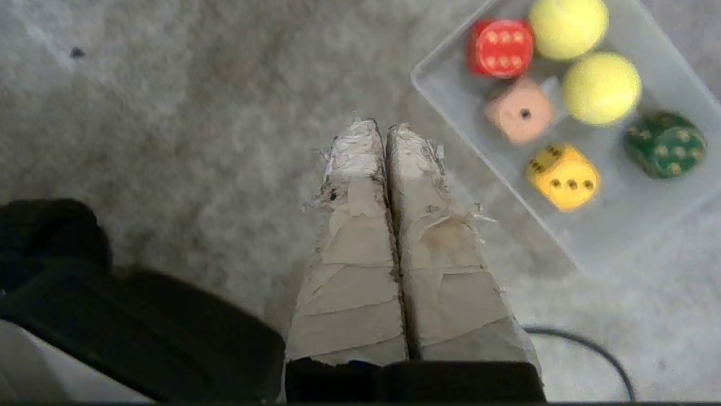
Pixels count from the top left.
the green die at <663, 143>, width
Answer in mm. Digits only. 64
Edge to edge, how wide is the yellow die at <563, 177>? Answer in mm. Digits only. 65
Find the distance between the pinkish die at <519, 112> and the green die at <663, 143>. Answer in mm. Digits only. 135
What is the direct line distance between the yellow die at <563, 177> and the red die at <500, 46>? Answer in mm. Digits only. 134
